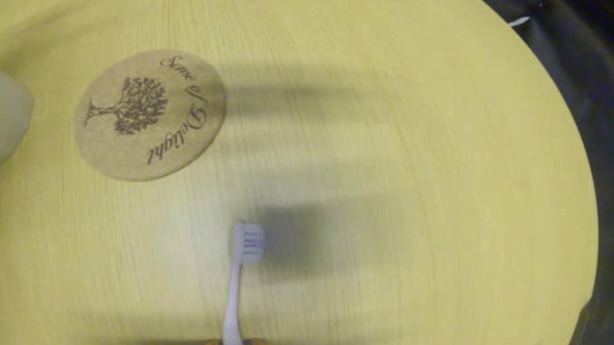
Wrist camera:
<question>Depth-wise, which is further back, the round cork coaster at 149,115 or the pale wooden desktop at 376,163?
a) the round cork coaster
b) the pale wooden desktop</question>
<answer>b</answer>
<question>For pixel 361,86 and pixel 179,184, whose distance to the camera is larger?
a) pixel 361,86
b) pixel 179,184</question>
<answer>a</answer>
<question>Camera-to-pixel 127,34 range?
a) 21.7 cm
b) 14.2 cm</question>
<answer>b</answer>
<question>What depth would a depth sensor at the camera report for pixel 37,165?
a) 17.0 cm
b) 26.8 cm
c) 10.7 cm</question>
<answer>c</answer>
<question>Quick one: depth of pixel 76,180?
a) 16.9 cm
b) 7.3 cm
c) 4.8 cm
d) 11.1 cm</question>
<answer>d</answer>
